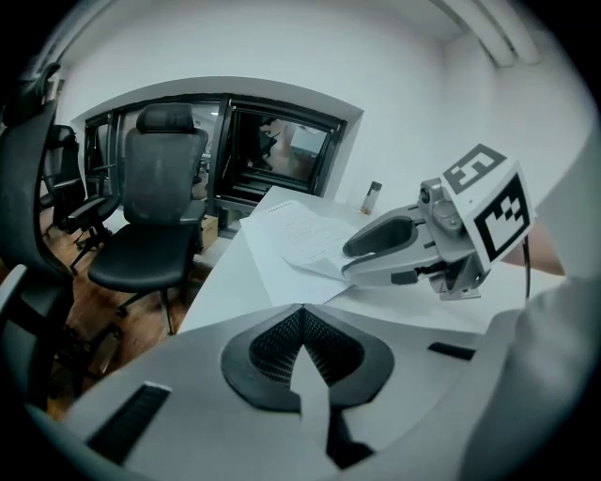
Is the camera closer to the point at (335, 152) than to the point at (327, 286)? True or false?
False.
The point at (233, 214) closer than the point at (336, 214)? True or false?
False.
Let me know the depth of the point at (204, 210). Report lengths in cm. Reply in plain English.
The point at (204, 210) sits 52.3 cm from the camera.
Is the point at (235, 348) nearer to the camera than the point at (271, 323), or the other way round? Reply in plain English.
Depth-wise, of the point at (271, 323) and the point at (235, 348), the nearer is the point at (235, 348).
